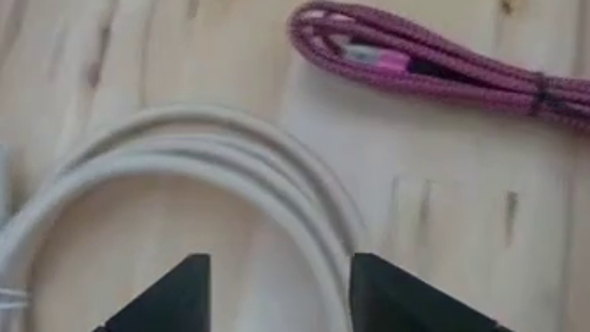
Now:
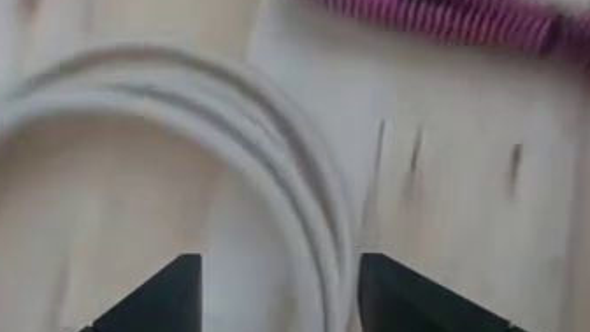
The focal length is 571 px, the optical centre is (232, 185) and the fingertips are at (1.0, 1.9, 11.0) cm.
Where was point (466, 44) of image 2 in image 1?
[468, 110]
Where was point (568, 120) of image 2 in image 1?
[557, 172]
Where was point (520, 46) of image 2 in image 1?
[512, 110]
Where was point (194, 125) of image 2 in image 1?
[235, 182]
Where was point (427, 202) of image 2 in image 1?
[437, 245]
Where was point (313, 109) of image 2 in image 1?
[338, 168]
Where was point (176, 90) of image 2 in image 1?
[220, 152]
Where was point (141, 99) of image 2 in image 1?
[191, 160]
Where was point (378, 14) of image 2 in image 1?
[391, 86]
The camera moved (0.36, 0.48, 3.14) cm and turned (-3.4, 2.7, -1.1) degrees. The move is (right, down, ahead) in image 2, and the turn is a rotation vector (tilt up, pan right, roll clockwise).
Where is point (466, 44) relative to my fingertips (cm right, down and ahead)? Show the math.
In image 1: (468, 110)
Lens distortion: small
With the camera's turn undone = (468, 110) rotated by (3.4, -2.7, 1.1) degrees = (441, 81)
Shift in y = 81 − 44 = 37 px
Pixels from centre = 81 − 185 = -104 px
Depth = (focal length × move down − pixels from centre × move ahead) / shift = (571 × 0.48 − (-104) × 3.14) / 37 = (274.08 − (-326.56)) / 37 = 600.64 / 37 = 16.2 cm
Right of the camera = (x − centre x) × depth / focal length = (466 − 232) × 16.2 / 571 = 6.6 cm
Down from the camera = (y − centre y) × depth / focal length = (44 − 185) × 16.2 / 571 = -4.0 cm
From the fingertips = (right, down, depth) − fingertips = (6.6, -4.0, 16.2) − (1.0, 1.9, 11.0) = (5.6, -5.9, 5.2) cm
Between the fingers? no
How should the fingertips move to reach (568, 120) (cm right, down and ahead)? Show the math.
In image 1: (557, 172)
Lens distortion: small
With the camera's turn undone = (557, 172) rotated by (3.4, -2.7, 1.1) degrees = (524, 145)
Shift in x = 524 − 568 = -44 px
Pixels from centre = 524 − 232 = 292 px
Depth = (focal length × move right − pixels from centre × move ahead) / shift = (571 × 0.36 − 292 × 3.14) / (-44) = (205.56 − 916.88) / (-44) = -711.32 / (-44) = 16.2 cm
Right of the camera = (x − centre x) × depth / focal length = (568 − 232) × 16.2 / 571 = 9.5 cm
Down from the camera = (y − centre y) × depth / focal length = (120 − 185) × 16.2 / 571 = -1.8 cm
From the fingertips = (right, down, depth) − fingertips = (9.5, -1.8, 16.2) − (1.0, 1.9, 11.0) = (8.5, -3.7, 5.2) cm
Between the fingers? no
